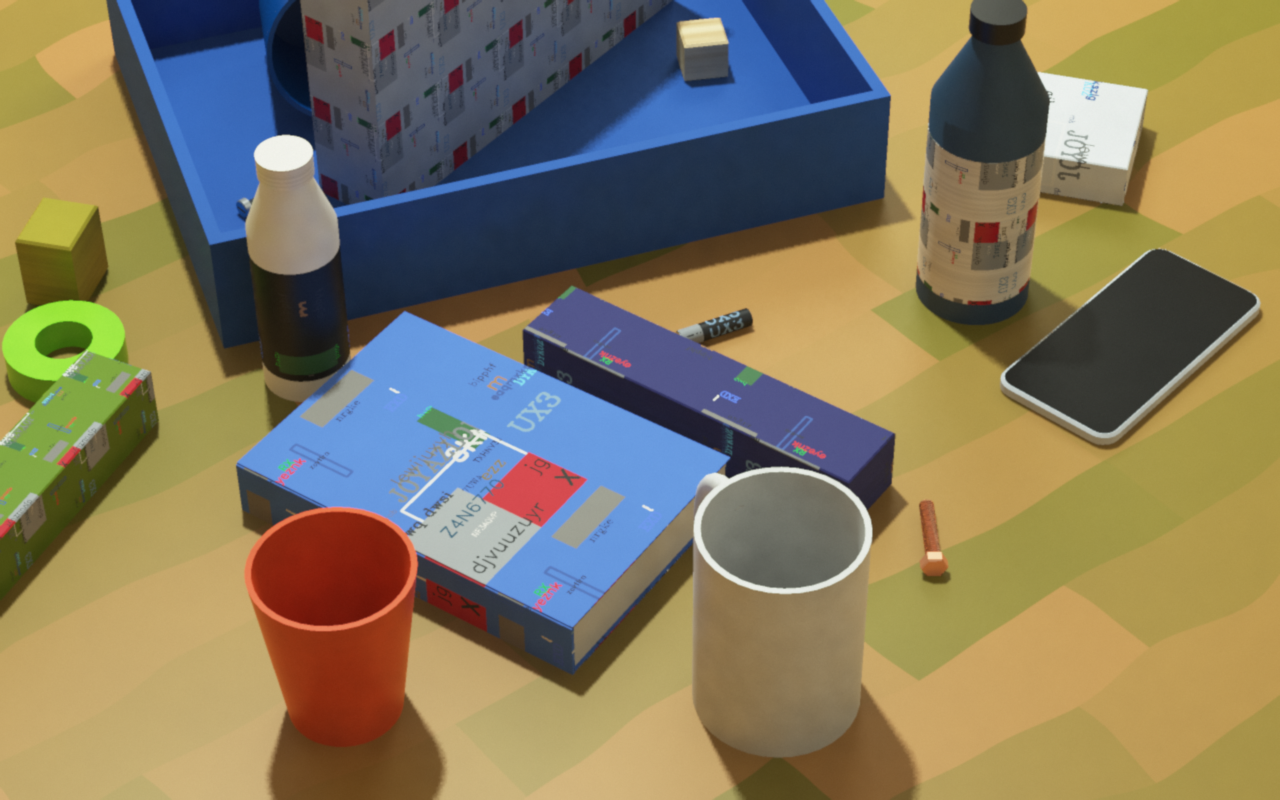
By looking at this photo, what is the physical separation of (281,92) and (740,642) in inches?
21.41

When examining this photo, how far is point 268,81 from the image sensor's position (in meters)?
1.771

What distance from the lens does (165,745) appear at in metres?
1.377

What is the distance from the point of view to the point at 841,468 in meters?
1.462

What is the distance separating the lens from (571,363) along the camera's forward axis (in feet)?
5.038

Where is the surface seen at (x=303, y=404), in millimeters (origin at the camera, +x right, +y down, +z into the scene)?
(-178, 2, 1506)

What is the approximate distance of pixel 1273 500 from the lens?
1.498m

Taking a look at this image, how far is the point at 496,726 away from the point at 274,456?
0.654ft

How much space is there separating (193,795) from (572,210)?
429 mm

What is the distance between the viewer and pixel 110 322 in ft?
5.178

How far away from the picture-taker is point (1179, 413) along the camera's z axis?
1.548 metres

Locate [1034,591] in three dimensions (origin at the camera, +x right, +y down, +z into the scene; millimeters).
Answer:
(201, 98, 1450)

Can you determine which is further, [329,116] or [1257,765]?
[329,116]

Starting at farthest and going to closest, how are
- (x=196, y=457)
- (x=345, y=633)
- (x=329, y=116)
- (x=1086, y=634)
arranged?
(x=329, y=116)
(x=196, y=457)
(x=1086, y=634)
(x=345, y=633)

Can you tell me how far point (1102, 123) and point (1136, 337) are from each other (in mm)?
172

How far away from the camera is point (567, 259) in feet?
5.361

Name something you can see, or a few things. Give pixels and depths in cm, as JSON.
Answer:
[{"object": "block", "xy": [702, 49], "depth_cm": 175.4}, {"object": "bottle", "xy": [983, 172], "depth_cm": 152.9}]

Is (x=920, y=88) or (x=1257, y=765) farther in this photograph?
(x=920, y=88)
